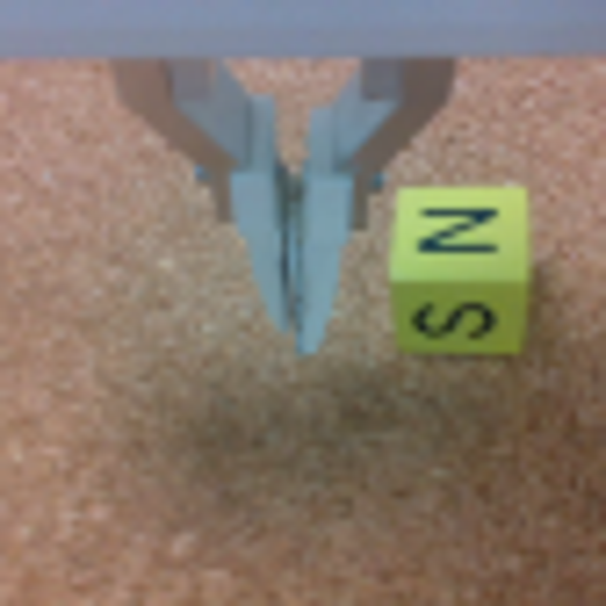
How far off is the surface at <183, 241> from whoever took this picture?
[a] 49.3cm
[b] 25.7cm
[c] 94.8cm
b
Is the surface at <277, 436> more than 8.6cm from where the picture was taken?
[a] Yes
[b] No
a
Please tell me the depth of the surface at <25, 385> as seen from the camera.
[a] 22.8cm
[b] 84.7cm
[c] 43.9cm
[d] 163.4cm
a
between the surface at <155, 429> and the surface at <111, 292> which is further from camera
[a] the surface at <111, 292>
[b] the surface at <155, 429>
a
Could you tell me how far apart the surface at <25, 385> and the surface at <155, 429> really are?
[a] 2.4cm
[b] 4.6cm
[c] 8.5cm
b
